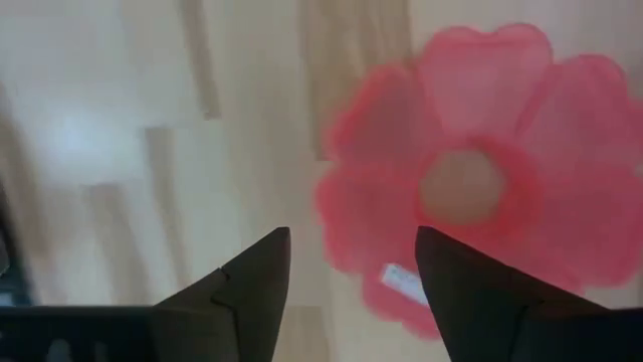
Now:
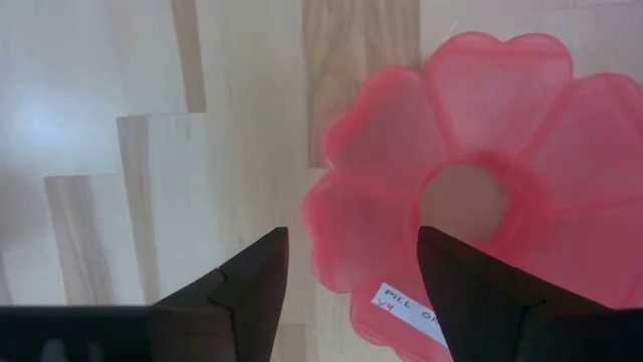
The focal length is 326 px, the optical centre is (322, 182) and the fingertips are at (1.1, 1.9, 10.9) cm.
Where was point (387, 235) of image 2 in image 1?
[392, 217]
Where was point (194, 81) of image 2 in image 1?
[207, 89]
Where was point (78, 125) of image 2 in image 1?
[106, 137]
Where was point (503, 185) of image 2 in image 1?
[498, 166]
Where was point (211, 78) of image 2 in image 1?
[222, 85]
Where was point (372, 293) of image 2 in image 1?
[380, 273]
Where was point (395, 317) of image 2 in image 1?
[401, 295]
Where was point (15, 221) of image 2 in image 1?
[60, 228]
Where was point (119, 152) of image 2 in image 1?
[144, 159]
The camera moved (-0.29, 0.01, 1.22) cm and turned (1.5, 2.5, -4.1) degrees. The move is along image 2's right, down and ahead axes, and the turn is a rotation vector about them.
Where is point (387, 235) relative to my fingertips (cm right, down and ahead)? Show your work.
Match in image 1: (392, 217)
Lens distortion: small
With the camera's turn undone = (392, 217) rotated by (-1.5, -2.5, 4.1) degrees = (375, 230)
Disparity in x = 375 − 387 = -12 px
Pixels from centre = 375 − 322 = 53 px
Depth = (focal length × move right − pixels from centre × move ahead) / disparity = (326 × (-0.29) − 53 × 1.22) / (-12) = (-94.54 − 64.66) / (-12) = -159.2 / (-12) = 13.3 cm
Right of the camera = (x − centre x) × depth / focal length = (387 − 322) × 13.3 / 326 = 2.7 cm
Down from the camera = (y − centre y) × depth / focal length = (235 − 182) × 13.3 / 326 = 2.2 cm
From the fingertips = (right, down, depth) − fingertips = (2.7, 2.2, 13.3) − (1.1, 1.9, 10.9) = (1.6, 0.3, 2.4) cm
Would the fingertips close on that exact spot? no
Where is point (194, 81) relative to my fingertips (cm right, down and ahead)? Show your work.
Match in image 1: (207, 89)
Lens distortion: small
With the camera's turn undone = (207, 89) rotated by (-1.5, -2.5, 4.1) degrees = (198, 88)
Disparity in y = 88 − 81 = 7 px, too small to triangulate
Estimated depth ≈ 14.0 cm
Right of the camera = (x − centre x) × depth / focal length = (194 − 322) × 14.0 / 326 = -5.5 cm
Down from the camera = (y − centre y) × depth / focal length = (81 − 182) × 14.0 / 326 = -4.3 cm
From the fingertips = (right, down, depth) − fingertips = (-5.5, -4.3, 14.0) − (1.1, 1.9, 10.9) = (-6.6, -6.2, 3.1) cm
Would the fingertips close on that exact spot? no
